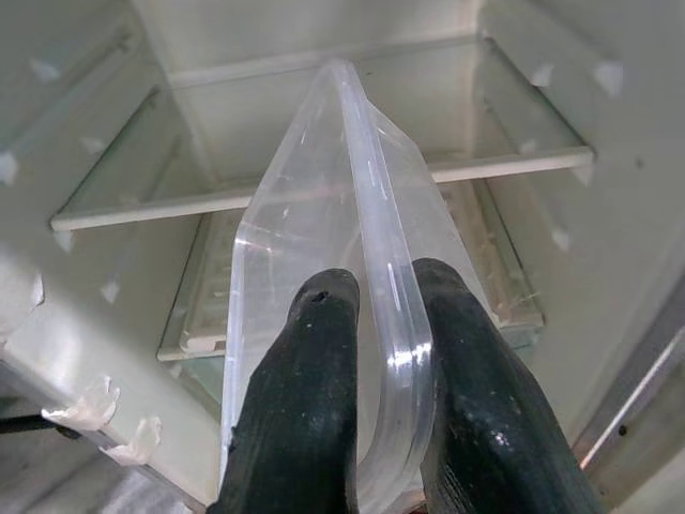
Which sits in front relative to the camera, the spot at pixel (207, 350) or the spot at pixel (90, 82)? Tell me briefly.
The spot at pixel (90, 82) sits closer.
How far is the spot at pixel (515, 332) located from the spot at pixel (61, 302)? Tell me briefly.
Looks like 0.368 meters.
Of the spot at pixel (61, 302) and the spot at pixel (515, 332), which lies nearer to the camera? Tell me briefly.
The spot at pixel (61, 302) is nearer the lens.
How far does the spot at pixel (157, 178) lie from the point of view of this shot? Tell me briefly.
0.449 meters from the camera.
From the camera, how far is the spot at pixel (499, 111)? Tell me briefly.
The depth is 0.454 meters.
